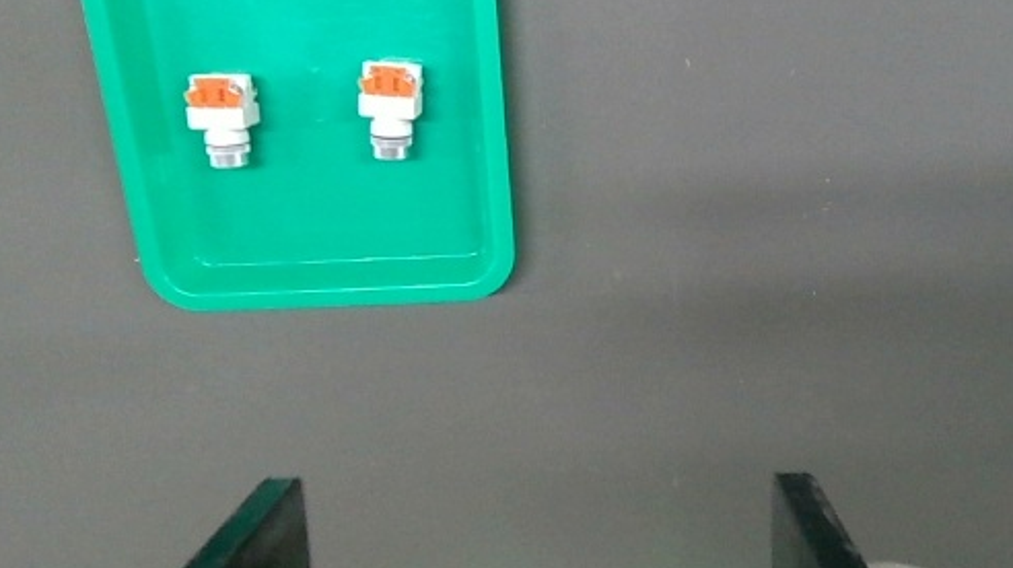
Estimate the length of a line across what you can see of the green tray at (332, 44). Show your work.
Real size ~ 26.3 cm
Edges: (96, 62), (496, 32)
Size in pixels = sqrt((496 - 96)**2 + (62 - 32)**2) = 401 px
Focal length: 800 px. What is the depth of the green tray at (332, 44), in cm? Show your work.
Distance = focal length * real size / size in pixels = 800 * 26.3 / 401 = 52.5 cm
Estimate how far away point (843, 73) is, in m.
0.549
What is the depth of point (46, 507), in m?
0.650
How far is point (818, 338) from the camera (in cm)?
60.8
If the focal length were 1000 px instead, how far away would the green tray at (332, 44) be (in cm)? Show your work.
Distance = focal length * real size / size in pixels = 1000 * 26.3 / 401 = 65.6 cm
